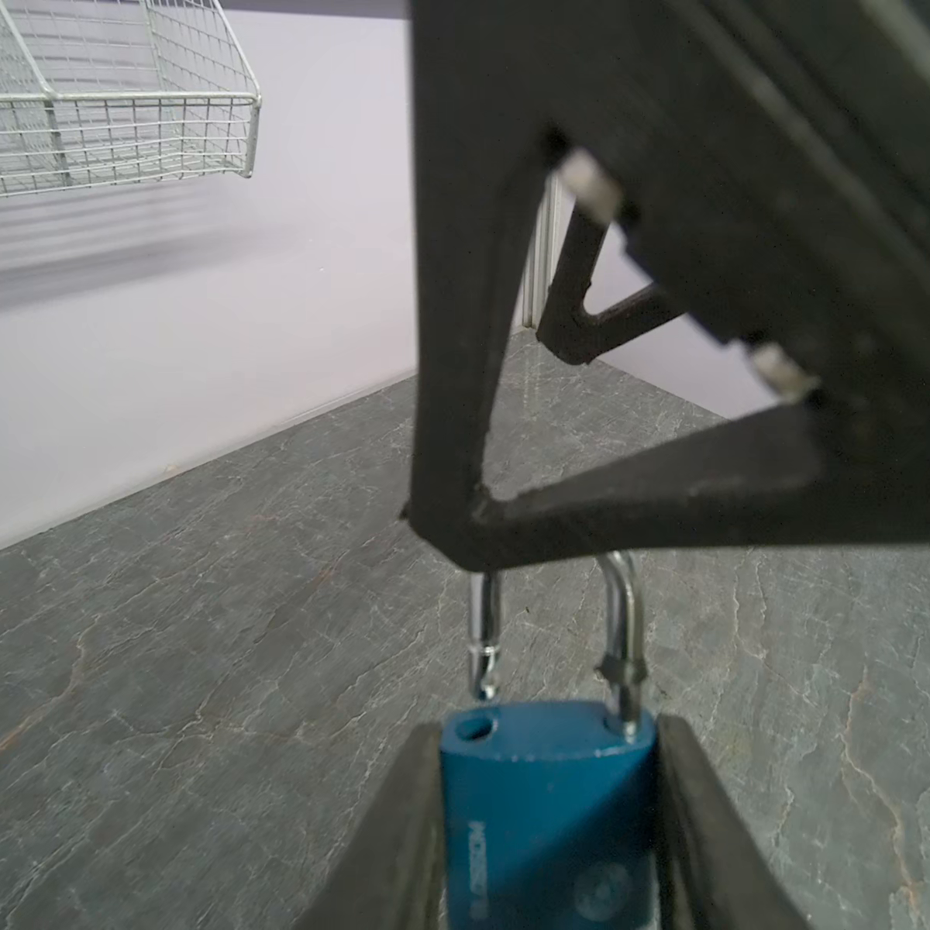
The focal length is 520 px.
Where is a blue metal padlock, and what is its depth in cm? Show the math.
Pixel: (547, 766)
Opposite edges: (441, 749), (654, 739)
Span in pixels = √((654 − 441)² + (749 − 739)²) = 213 px
Real span ≈ 3.5 cm
Distance from the camera = focal length × real span / span in pixels = 520 × 3.5 / 213 = 8.5 cm
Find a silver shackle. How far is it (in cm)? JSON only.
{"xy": [625, 669], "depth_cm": 8.7}
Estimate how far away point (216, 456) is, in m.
0.536
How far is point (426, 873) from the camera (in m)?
0.075
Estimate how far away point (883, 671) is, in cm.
38.8
